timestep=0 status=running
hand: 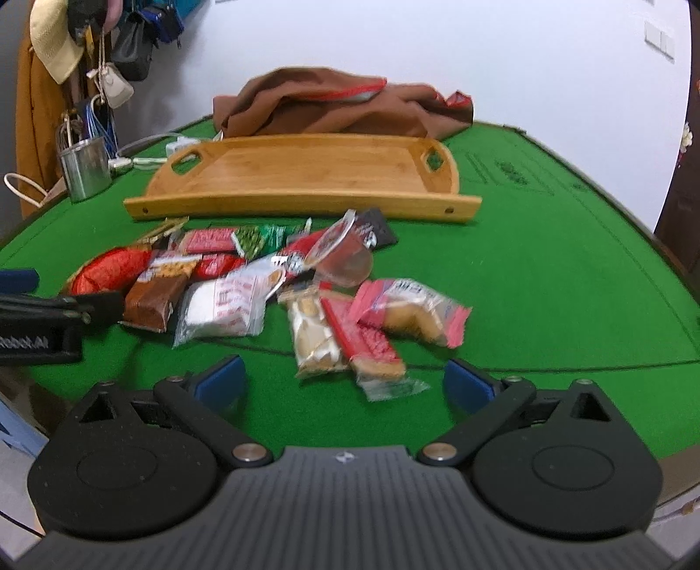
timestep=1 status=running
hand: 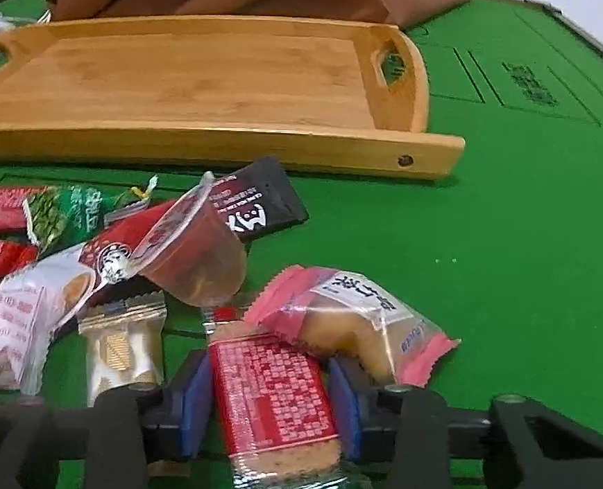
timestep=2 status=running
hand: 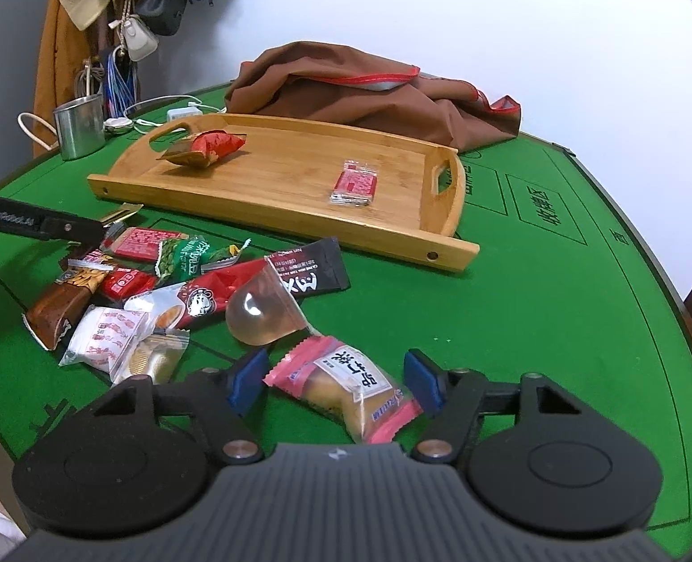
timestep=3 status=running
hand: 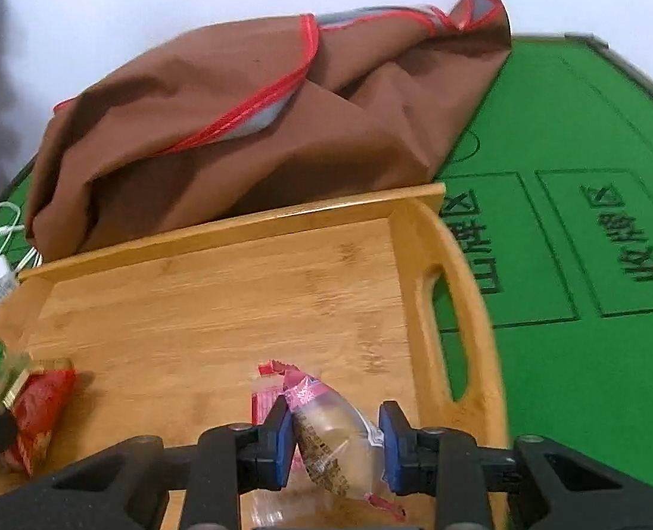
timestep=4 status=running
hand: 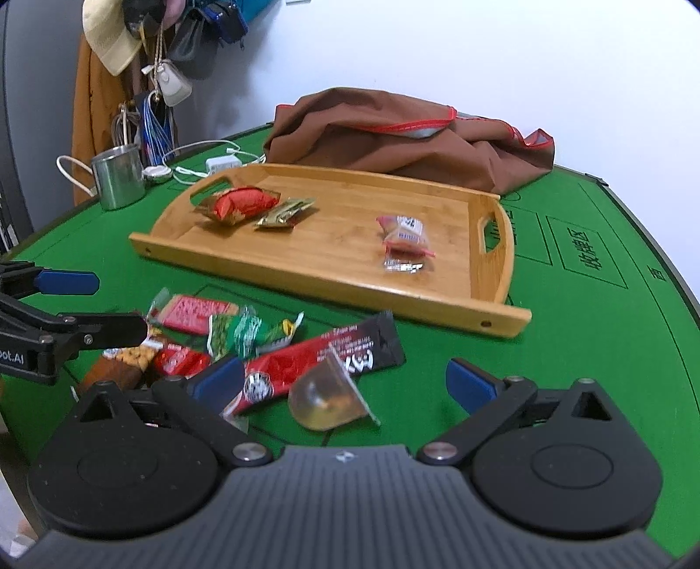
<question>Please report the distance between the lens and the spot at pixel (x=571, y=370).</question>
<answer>~0.195 m</answer>
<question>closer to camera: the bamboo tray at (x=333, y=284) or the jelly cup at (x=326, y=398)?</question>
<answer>the jelly cup</answer>
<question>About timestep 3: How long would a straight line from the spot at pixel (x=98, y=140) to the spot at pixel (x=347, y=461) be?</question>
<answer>~0.306 m</answer>
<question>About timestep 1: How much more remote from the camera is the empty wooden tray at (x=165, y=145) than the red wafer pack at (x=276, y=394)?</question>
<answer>~0.135 m</answer>
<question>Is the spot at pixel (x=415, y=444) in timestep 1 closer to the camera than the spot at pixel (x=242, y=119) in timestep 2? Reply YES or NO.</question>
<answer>YES</answer>
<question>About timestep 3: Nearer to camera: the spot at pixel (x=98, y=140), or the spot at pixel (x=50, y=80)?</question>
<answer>the spot at pixel (x=98, y=140)</answer>
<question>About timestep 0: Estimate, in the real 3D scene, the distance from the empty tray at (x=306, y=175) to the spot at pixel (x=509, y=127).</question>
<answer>~0.776 m</answer>
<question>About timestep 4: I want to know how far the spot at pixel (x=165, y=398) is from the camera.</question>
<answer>~0.073 m</answer>
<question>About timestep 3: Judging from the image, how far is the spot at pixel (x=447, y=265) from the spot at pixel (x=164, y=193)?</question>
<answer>~0.218 m</answer>
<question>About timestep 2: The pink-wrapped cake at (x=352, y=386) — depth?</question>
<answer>~0.137 m</answer>
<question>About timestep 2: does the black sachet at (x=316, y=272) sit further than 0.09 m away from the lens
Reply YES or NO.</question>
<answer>YES</answer>
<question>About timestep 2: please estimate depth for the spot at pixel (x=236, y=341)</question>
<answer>~0.175 m</answer>
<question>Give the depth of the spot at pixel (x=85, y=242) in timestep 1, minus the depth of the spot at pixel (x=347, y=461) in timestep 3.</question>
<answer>0.078 m</answer>
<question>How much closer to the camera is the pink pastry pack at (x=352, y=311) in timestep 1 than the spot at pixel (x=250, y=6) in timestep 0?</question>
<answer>0.566 m</answer>
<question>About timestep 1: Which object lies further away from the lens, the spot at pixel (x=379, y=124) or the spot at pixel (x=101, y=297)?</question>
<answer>the spot at pixel (x=379, y=124)</answer>
